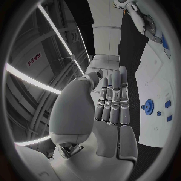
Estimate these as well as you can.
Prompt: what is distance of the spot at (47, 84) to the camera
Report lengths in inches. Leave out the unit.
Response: 69.8

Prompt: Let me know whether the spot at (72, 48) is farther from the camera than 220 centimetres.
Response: yes

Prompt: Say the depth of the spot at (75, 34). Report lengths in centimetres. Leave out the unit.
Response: 265.2

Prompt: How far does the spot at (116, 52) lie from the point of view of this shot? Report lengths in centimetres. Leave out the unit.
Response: 132.1

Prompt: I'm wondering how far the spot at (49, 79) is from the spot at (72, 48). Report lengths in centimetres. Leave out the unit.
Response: 255.8

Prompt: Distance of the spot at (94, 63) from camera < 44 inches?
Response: no

